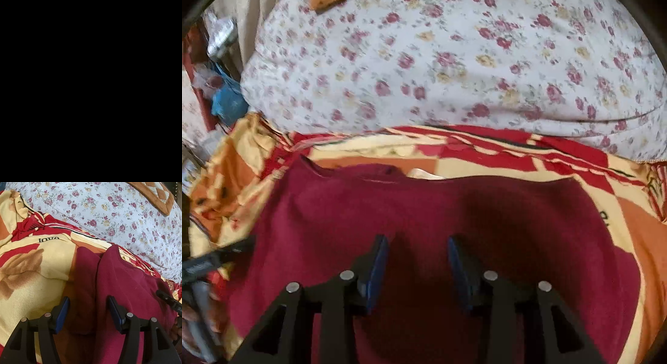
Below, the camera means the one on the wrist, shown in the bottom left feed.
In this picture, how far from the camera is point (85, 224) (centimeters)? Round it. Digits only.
27

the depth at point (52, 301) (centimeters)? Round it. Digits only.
11

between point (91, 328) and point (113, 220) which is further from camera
point (113, 220)

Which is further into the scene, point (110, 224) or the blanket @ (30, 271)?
point (110, 224)

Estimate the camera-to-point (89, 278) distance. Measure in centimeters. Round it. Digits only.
13

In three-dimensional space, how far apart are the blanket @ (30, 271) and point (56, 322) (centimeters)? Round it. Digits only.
9

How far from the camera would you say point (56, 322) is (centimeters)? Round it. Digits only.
6

